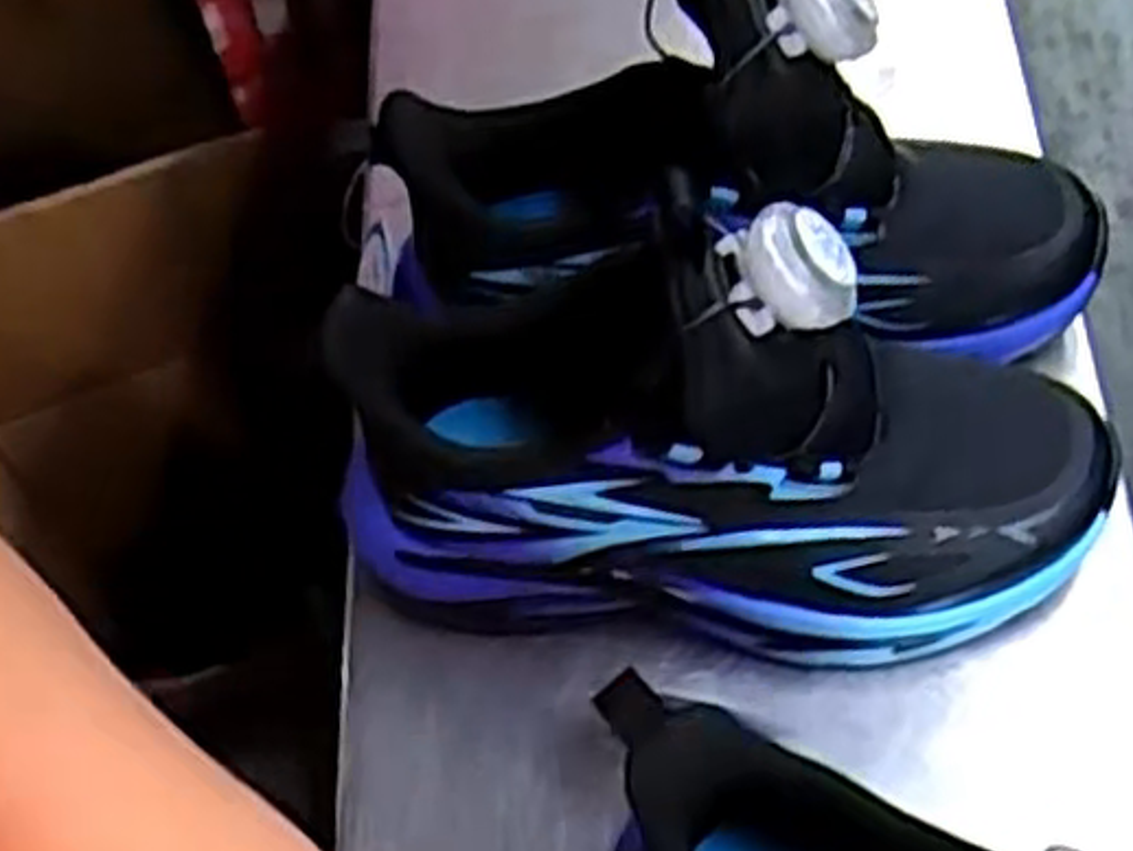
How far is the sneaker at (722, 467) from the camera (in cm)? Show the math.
Edges: (352, 447), (1118, 447)
Physical span across the view ≈ 20.6 cm
Span in pixels = 1118 - 352 = 766 px
Focal length ≈ 1450 px
Distance from the camera = focal length * physical span / span in pixels = 1450 * 20.6 / 766 = 39.0 cm
